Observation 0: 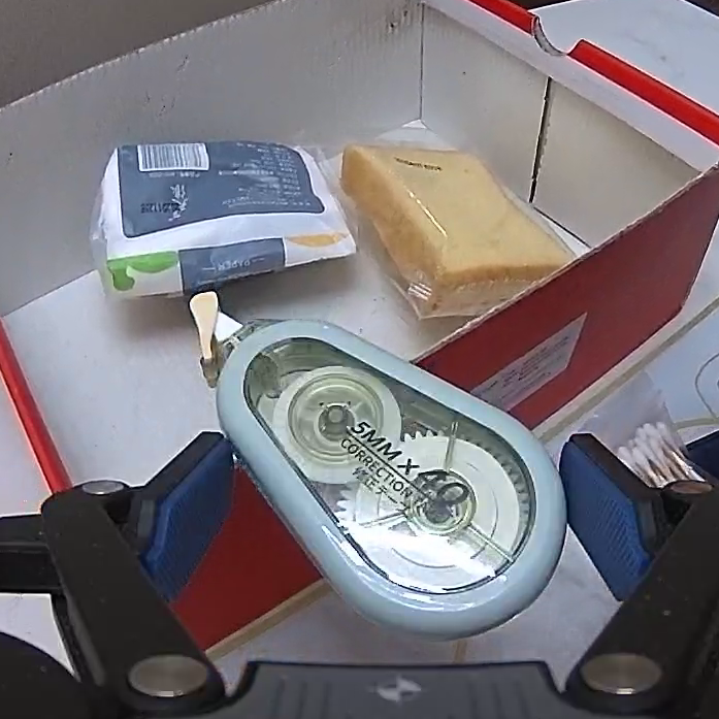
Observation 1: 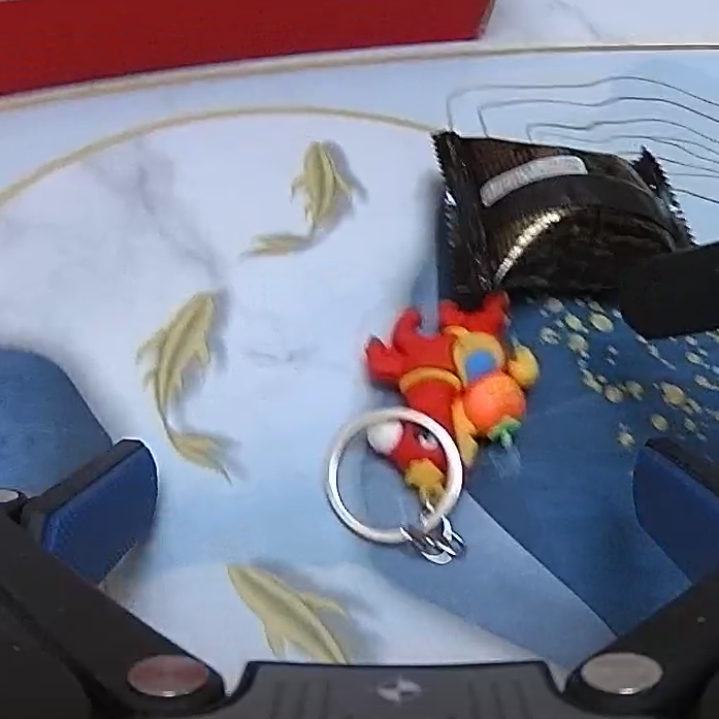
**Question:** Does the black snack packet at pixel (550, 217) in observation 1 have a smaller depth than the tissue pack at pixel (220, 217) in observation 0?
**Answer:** Yes

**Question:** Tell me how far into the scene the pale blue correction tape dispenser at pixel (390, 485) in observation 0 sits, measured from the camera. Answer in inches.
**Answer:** 5.6 inches

